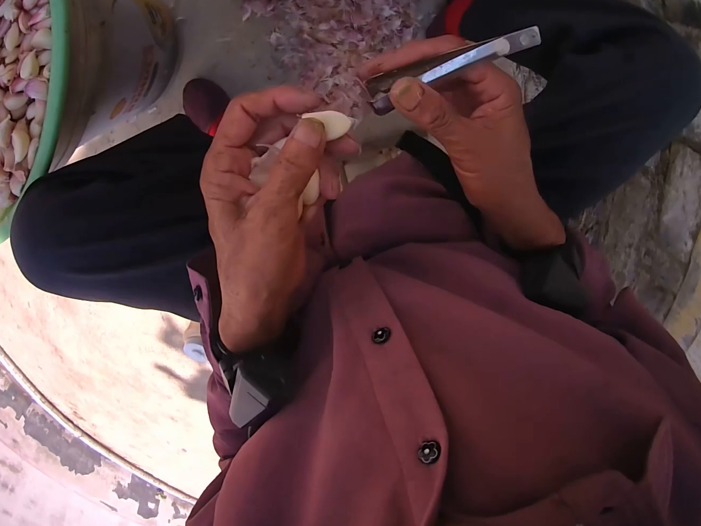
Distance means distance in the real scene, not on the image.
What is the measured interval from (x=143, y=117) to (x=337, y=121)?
1.961ft

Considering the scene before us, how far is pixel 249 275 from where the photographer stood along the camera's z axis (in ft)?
0.56

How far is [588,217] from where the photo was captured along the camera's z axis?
45.88 inches

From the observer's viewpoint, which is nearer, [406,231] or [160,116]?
[406,231]

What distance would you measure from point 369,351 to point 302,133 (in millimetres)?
132

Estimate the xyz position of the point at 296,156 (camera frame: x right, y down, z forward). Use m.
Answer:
(-0.027, -0.053, 0.156)

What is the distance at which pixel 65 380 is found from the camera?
1.05 m

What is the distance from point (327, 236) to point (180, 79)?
0.49 m

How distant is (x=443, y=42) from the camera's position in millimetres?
151

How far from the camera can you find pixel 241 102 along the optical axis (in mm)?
156

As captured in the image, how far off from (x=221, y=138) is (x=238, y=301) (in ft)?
0.31

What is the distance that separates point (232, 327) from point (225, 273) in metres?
0.04

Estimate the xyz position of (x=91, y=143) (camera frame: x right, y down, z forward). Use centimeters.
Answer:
(-57.9, -25.2, 52.7)

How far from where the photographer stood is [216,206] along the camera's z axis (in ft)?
0.54

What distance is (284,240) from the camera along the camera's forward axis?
0.17 meters

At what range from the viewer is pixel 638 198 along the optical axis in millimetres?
869

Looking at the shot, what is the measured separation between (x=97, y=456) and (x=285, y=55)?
8.444 ft

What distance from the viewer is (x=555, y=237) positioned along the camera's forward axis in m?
0.20

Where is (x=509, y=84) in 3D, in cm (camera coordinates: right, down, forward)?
(9.6, -10.3, 15.7)
